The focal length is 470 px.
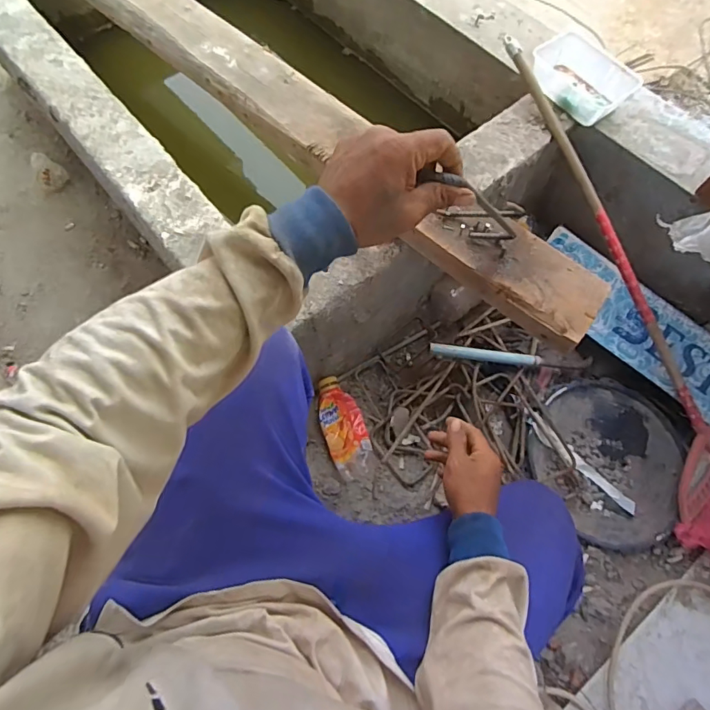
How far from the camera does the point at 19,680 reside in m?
0.222

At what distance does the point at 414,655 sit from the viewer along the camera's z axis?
49.5 cm

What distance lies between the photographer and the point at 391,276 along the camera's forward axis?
0.766 metres

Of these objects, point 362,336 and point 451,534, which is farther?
point 362,336

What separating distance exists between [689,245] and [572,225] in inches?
17.82

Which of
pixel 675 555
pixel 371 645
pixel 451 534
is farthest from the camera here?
pixel 675 555

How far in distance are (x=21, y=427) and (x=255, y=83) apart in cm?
69.1

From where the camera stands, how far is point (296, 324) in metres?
0.672

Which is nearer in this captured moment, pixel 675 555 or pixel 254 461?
pixel 254 461

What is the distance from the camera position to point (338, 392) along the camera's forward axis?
0.893 metres

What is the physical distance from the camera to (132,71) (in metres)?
1.264

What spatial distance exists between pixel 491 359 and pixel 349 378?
0.908 feet

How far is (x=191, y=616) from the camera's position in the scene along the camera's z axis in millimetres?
478

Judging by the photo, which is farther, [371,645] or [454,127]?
[454,127]

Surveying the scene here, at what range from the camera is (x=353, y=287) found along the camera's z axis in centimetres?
70.7

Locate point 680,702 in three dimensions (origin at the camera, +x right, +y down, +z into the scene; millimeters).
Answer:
(500, 532, 753)

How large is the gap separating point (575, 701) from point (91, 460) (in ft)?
2.719

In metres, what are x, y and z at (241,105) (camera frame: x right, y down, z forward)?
(-0.189, -0.417, 0.771)

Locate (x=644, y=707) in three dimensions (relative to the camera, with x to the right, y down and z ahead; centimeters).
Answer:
(44.5, 54.0, 75.3)

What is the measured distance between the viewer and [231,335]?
0.356 meters

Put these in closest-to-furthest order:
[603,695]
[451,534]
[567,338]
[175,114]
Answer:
[451,534] → [567,338] → [603,695] → [175,114]

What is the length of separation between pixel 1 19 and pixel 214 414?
96.6 cm

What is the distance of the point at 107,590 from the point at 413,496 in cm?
51.7
